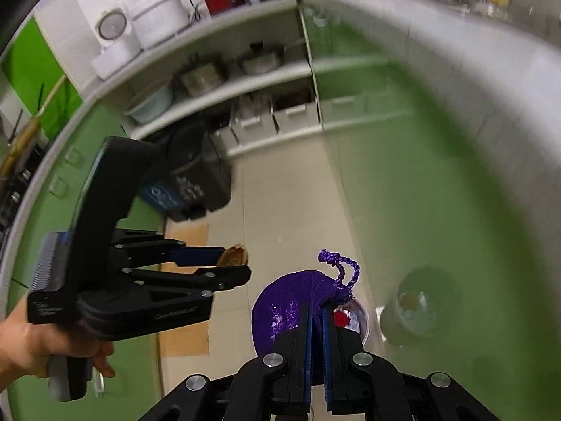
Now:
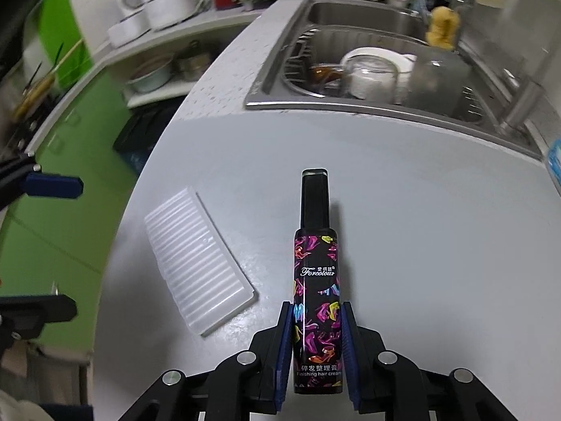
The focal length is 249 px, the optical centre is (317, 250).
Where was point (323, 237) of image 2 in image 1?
out of view
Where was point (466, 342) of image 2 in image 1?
out of view
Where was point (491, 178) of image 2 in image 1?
out of view
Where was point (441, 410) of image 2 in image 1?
on the gripper
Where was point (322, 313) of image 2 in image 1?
out of view
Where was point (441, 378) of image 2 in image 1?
on the gripper
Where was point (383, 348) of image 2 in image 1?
on the gripper
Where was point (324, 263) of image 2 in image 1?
out of view
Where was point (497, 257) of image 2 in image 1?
out of view
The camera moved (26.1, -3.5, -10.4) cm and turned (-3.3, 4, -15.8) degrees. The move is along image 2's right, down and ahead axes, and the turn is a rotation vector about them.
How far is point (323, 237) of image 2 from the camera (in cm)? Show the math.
In image 1: out of view, so can't triangulate
Depth by eye ≈ 12.5 cm
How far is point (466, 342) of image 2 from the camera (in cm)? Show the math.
In image 1: out of view, so can't triangulate
Depth by eye ≈ 14.3 cm
